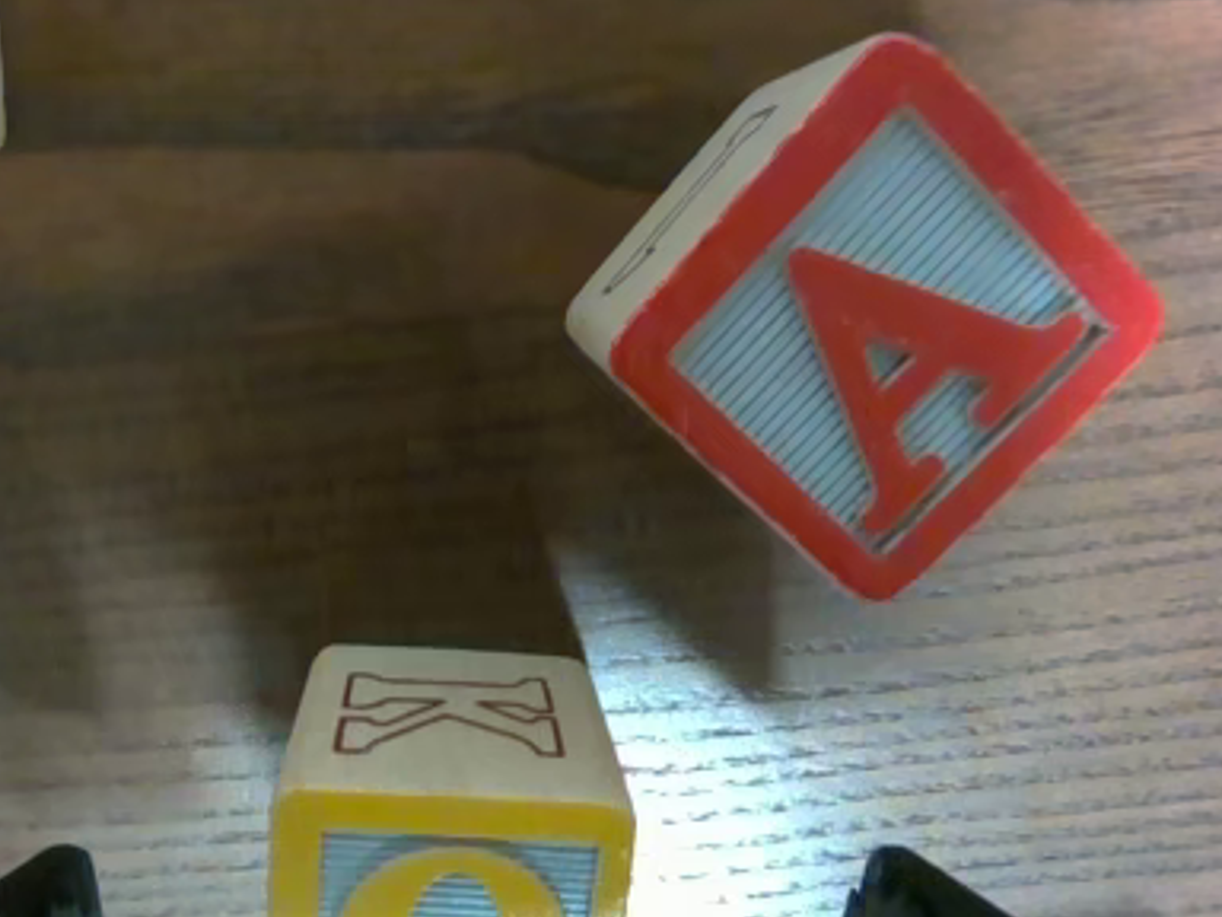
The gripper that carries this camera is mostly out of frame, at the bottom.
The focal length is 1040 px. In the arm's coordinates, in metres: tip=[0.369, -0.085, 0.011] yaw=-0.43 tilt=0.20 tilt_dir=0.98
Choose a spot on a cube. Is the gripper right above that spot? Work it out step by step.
Cube: at (453, 816)
Where the gripper would land: (454, 908)
Offset right in the picture ≈ -0.001 m
Offset up in the picture ≈ 0.015 m
Picture right, in the arm's axes = (cos(yaw), sin(yaw)) = (cos(-0.43), sin(-0.43)) = (0.909, -0.417)
Picture up, in the arm's axes = (-sin(yaw), cos(yaw)) = (0.417, 0.909)
Move = offset right × picture right + offset up × picture up = -0.001 × (0.909, -0.417) + 0.015 × (0.417, 0.909) = (0.005, 0.014) m
Target = tip + move = (0.369, -0.085) + (0.005, 0.014) = (0.374, -0.071) m
Distance to move = √(0.005² + 0.014²) = 0.015 m
Lined up (within 0.02 m)? 0.015 < 0.02, so yes
